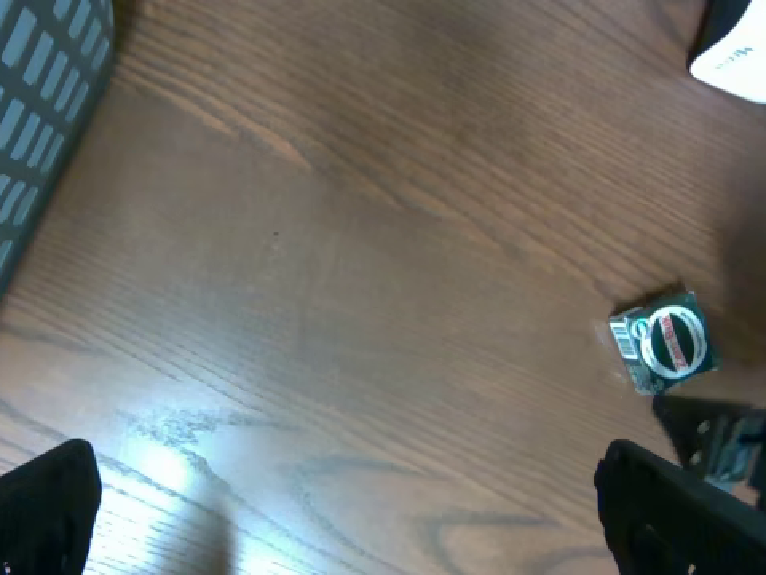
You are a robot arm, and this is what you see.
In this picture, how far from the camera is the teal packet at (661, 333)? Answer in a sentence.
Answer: The teal packet at (661, 333) is at a depth of 39.9 centimeters.
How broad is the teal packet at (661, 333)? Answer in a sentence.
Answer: Side to side, the width of the teal packet at (661, 333) is about 6.7 centimeters.
